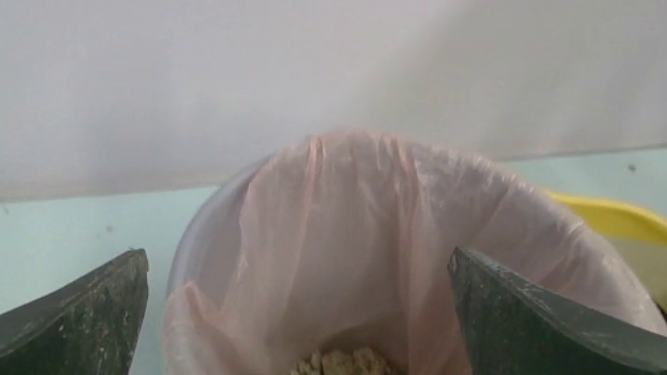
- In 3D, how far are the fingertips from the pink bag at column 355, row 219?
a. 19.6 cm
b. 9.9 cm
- a
